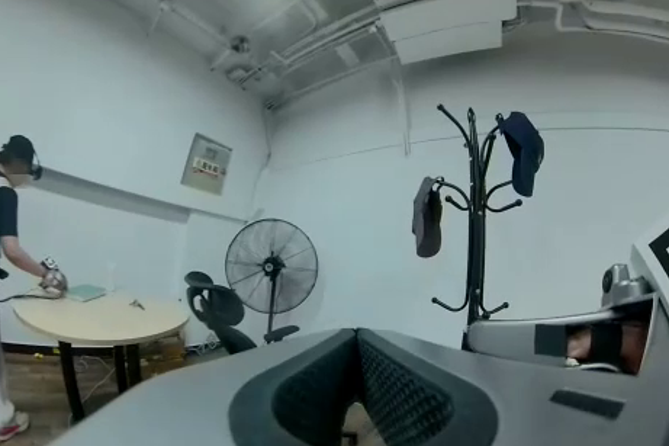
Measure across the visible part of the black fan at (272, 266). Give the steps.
Physical span ≈ 80.8 cm
Endpoints: (239, 231), (304, 300)
Apparent span = √((304 - 239)² + (300 - 231)²) = 95 px
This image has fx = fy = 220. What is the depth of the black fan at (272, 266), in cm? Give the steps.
Depth = focal length × physical span / apparent span = 220 × 80.8 / 95 = 187.1 cm
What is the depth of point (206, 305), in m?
0.669
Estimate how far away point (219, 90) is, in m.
2.111
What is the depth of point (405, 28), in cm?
147.6
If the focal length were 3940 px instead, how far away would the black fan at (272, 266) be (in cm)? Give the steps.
Depth = focal length × physical span / apparent span = 3940 × 80.8 / 95 = 3351.1 cm
